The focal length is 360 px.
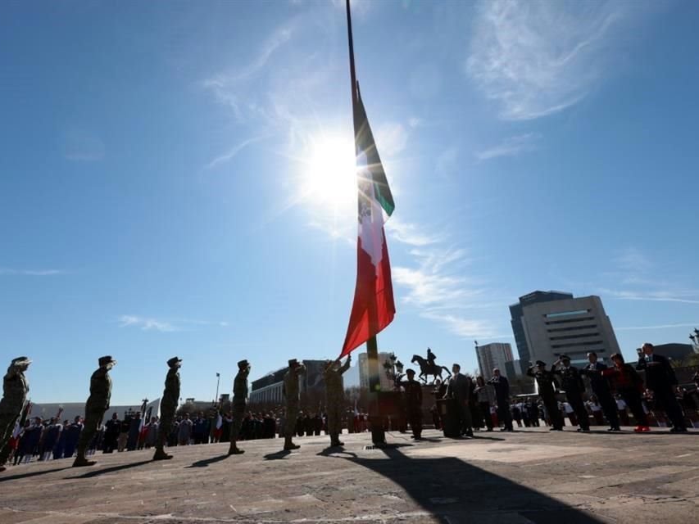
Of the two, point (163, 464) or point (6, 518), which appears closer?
point (6, 518)

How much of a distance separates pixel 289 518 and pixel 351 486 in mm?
1195

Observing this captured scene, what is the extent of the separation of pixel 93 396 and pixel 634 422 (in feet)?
57.2

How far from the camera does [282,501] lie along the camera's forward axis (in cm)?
299

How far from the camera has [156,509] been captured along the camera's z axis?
2940mm

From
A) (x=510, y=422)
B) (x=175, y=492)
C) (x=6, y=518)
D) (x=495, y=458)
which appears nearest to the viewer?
(x=6, y=518)

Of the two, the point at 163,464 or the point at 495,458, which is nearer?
the point at 495,458

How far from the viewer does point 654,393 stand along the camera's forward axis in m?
8.51

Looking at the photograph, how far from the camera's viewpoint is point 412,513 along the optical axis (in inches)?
93.3

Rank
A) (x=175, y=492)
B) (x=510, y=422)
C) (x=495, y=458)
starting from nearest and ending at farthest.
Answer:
(x=175, y=492) → (x=495, y=458) → (x=510, y=422)

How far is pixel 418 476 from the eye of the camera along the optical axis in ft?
12.5

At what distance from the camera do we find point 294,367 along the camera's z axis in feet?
30.4

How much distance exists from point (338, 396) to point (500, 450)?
448cm

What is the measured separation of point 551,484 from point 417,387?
8.41 meters

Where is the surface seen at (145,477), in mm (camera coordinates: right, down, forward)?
(-2874, 3050, 5101)

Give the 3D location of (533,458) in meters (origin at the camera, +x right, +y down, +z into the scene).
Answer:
(2.38, 2.55, 4.61)

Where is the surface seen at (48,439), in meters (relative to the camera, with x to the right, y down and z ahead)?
(-14.57, 8.62, 17.60)

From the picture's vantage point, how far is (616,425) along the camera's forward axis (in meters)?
9.09

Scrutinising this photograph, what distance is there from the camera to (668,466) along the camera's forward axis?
11.8ft

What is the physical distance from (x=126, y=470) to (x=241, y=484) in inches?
146

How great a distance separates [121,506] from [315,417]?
23.4 metres

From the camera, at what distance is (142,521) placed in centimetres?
256

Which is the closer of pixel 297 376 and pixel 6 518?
pixel 6 518
